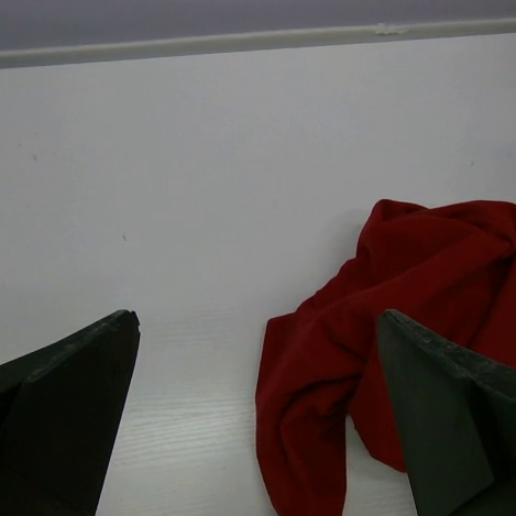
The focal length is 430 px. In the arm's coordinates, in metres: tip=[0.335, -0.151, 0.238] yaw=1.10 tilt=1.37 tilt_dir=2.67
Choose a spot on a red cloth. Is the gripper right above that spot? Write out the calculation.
Red cloth: at (459, 266)
Spot straight below the gripper: (264, 412)
Error right in the picture ~ 0.132 m
Error up in the picture ~ 0.080 m
Picture right, in the arm's axes = (cos(yaw), sin(yaw)) = (cos(1.10), sin(1.10)) = (0.454, 0.891)
Picture up, in the arm's axes = (-sin(yaw), cos(yaw)) = (-0.891, 0.454)
Move = error right * picture right + error up * picture up = 0.132 * (0.454, 0.891) + 0.080 * (-0.891, 0.454) = (-0.011, 0.154) m
Goal = tip + move = (0.335, -0.151) + (-0.011, 0.154) = (0.324, 0.003) m
Distance to move = sqrt((-0.011)**2 + 0.154**2) = 0.154 m
Lined up (within 0.02 m)? 0.154 >= 0.02, so no
